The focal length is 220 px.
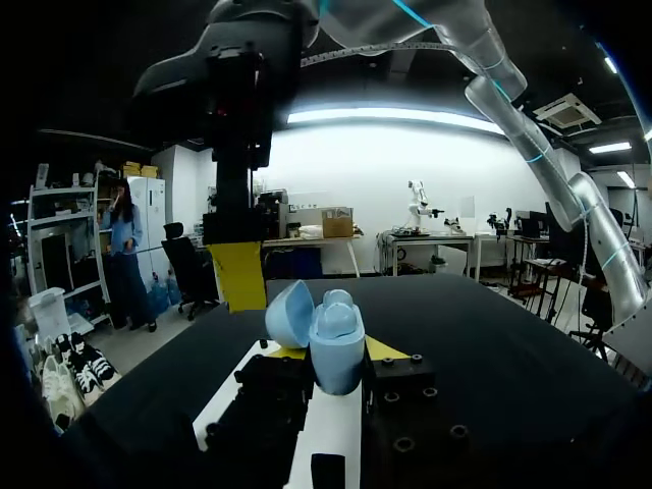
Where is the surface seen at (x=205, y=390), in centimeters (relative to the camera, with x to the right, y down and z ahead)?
(-16.2, 16.0, 18.2)

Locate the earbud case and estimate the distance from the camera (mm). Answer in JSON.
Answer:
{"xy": [335, 345], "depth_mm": 79}

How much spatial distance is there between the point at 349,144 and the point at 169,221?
309.4cm

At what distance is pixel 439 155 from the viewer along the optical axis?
9.107ft

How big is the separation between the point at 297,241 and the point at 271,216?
47.6 cm

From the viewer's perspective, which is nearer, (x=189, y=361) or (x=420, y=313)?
(x=189, y=361)

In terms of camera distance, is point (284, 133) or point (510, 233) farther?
point (284, 133)

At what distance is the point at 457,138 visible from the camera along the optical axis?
2.705m

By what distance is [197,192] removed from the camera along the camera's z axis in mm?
3141

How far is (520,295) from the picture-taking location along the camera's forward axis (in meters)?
1.916

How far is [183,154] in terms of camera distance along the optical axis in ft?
8.791

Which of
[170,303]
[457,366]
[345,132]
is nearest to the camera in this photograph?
[457,366]

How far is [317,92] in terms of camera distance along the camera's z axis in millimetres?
2325

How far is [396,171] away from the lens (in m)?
2.872

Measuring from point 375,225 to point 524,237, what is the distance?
2046 mm

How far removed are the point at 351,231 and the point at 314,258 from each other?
2.319 ft

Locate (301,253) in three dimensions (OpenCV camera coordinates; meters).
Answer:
(-0.515, -0.046, 2.747)

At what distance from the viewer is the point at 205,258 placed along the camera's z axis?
296.2cm
